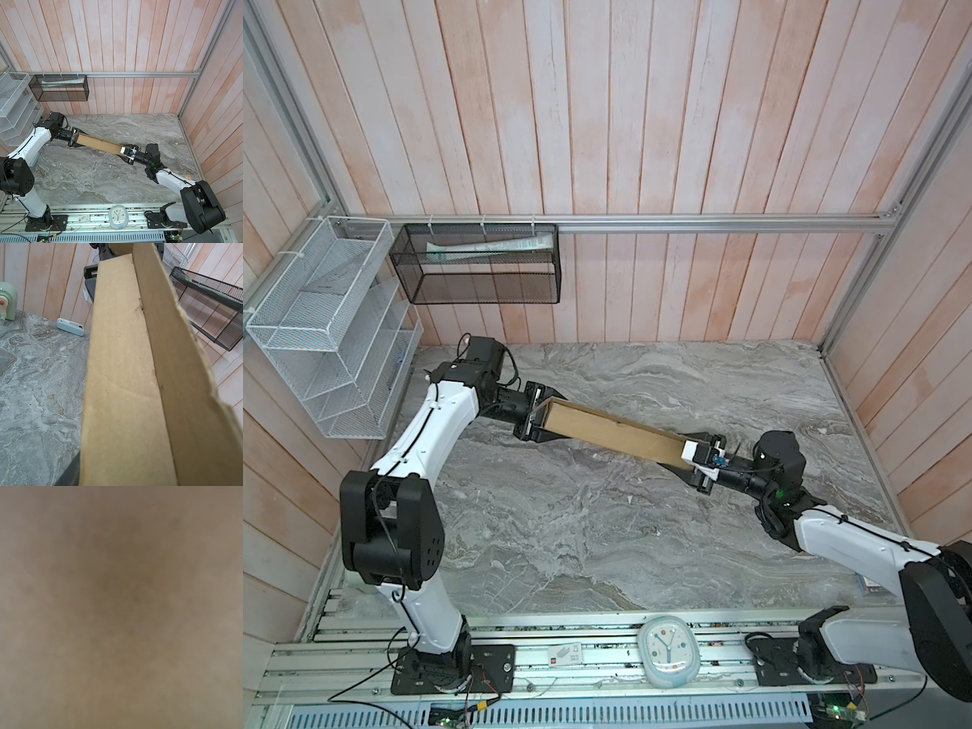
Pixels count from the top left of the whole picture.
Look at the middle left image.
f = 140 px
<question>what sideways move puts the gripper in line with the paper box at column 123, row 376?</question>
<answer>Left: 3 mm.</answer>
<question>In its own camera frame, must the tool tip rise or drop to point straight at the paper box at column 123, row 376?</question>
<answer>Up.</answer>
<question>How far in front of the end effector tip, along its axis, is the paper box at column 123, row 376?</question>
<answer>16 mm.</answer>
